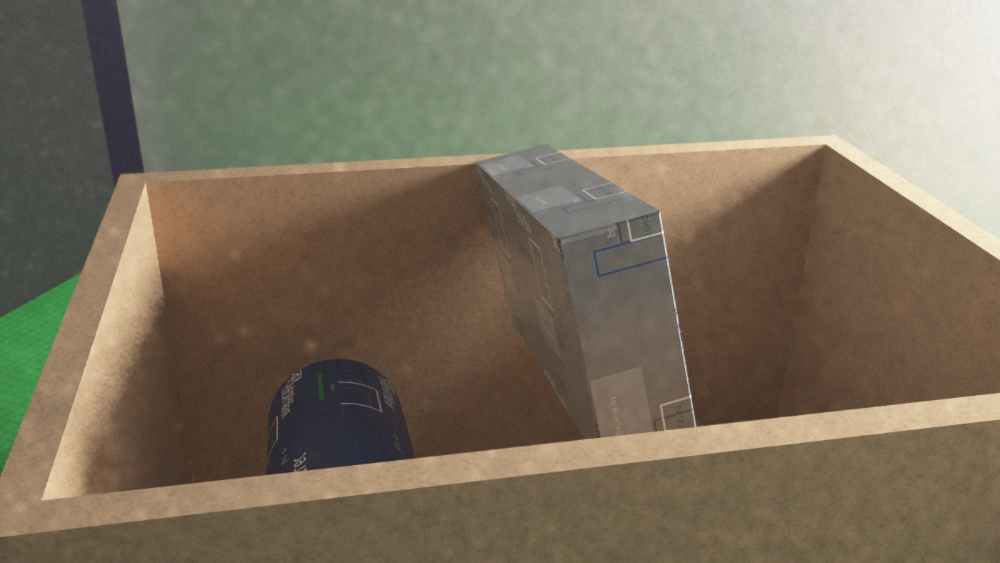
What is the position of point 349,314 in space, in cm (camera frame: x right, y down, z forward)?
(-8.0, 1.7, 51.5)

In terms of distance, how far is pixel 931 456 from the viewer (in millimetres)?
300

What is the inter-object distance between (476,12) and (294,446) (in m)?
0.44

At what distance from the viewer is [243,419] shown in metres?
0.53

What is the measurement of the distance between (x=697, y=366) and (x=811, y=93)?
0.22 meters

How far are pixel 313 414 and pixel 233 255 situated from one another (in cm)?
11.3

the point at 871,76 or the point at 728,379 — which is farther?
the point at 871,76

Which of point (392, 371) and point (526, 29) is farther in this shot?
point (526, 29)

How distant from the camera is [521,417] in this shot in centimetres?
56.9

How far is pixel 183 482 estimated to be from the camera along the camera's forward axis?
504 millimetres

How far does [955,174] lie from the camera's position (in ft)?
2.14

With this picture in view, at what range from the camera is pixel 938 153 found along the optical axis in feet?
2.13

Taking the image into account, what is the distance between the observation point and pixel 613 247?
0.34 metres

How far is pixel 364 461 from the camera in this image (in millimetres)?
374

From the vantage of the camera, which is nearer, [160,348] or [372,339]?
[160,348]

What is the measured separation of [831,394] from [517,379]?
0.18 meters

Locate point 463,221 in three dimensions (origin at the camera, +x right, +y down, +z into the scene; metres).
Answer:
(-0.019, -0.031, 0.504)

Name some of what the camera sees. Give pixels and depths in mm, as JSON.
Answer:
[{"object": "box", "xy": [588, 291], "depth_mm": 339}]
